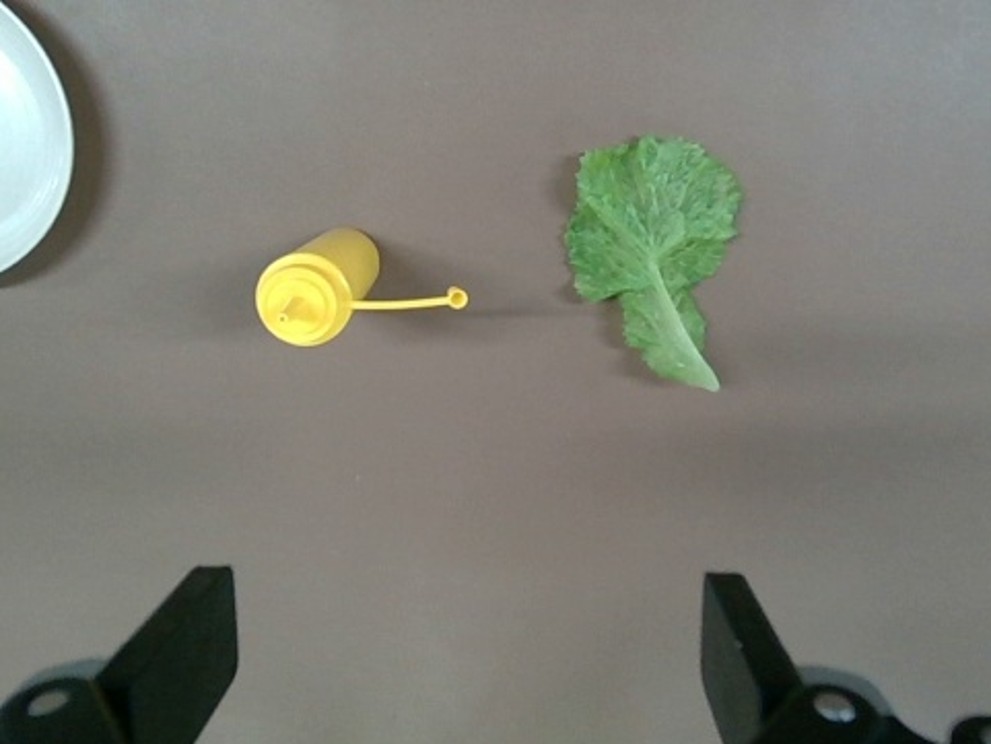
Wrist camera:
What's the approach distance from the fingertips to the yellow squeeze bottle? Round it. Write numbers in words. -> twenty-three centimetres
Does pointing the jaws straight at the leaf require an upward or a downward shift in the gripper camera image? -> up
The yellow squeeze bottle — how much sideways and how much up or down to line up? Round it. Write numbers in words. -> left by nine centimetres, up by four centimetres
lateral offset of the leaf from the gripper fingers? Round it. Write numbers in words. -> right by ten centimetres
